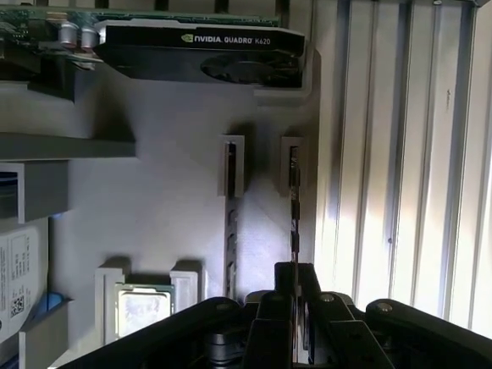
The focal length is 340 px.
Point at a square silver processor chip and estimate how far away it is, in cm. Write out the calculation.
Location: (144, 305)
Opposite edges: (116, 310), (173, 310)
Apparent size = 173 - 116 = 57 px
Actual size: about 3.6 cm
Depth = focal length * actual size / apparent size = 340 * 3.6 / 57 = 21.5 cm
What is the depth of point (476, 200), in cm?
22.0
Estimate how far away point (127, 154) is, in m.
0.21
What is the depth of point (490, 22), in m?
0.21
